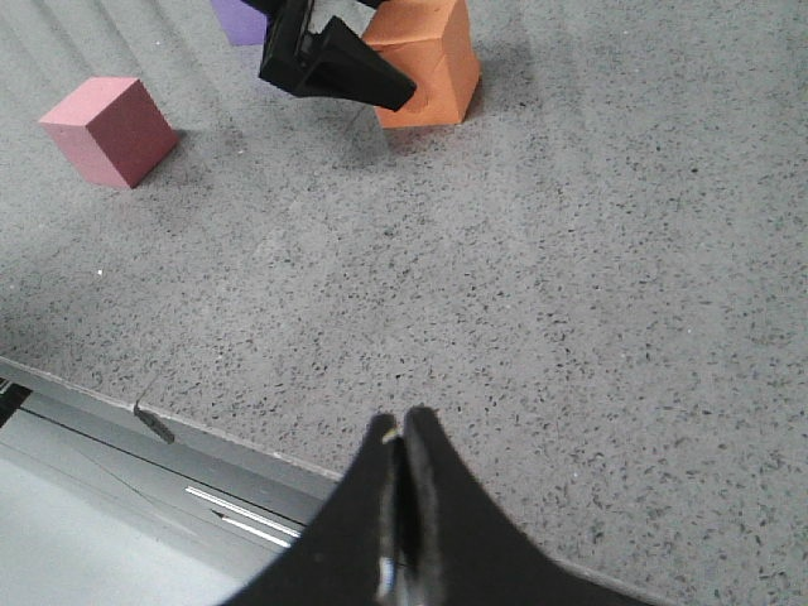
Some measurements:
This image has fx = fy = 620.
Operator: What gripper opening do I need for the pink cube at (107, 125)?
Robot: 7.9 centimetres, roughly.
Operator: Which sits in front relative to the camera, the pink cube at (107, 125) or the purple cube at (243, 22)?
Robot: That would be the pink cube.
